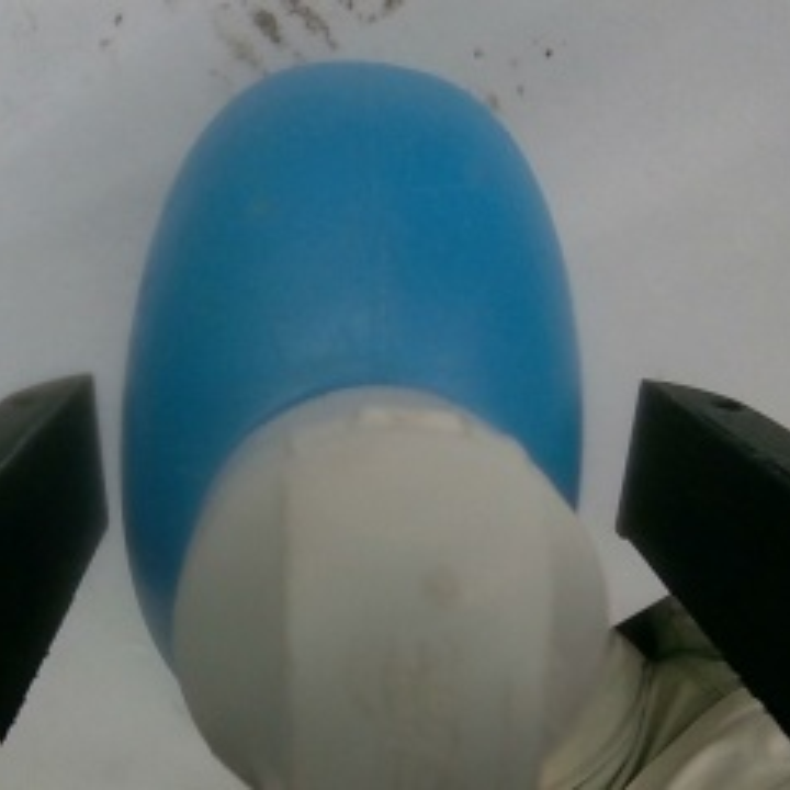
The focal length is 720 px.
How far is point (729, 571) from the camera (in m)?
0.082
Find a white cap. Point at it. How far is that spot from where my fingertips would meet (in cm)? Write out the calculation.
Where the fingertips would meet: pixel (354, 442), depth ≈ 11.4 cm
White cap: pixel (393, 620), depth ≈ 4.6 cm
Ahead = object depth - fingertip depth = 4.6 - 11.4 = -6.8 cm
Right of the fingertips ≈ -0.3 cm
Down from the fingertips ≈ 0.7 cm
Distance = sqrt(ahead^2 + right^2 + down^2) = sqrt((-6.8)^2 + (-0.3)^2 + 0.7^2) = 6.8 cm
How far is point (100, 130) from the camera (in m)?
0.220
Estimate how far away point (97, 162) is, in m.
0.222
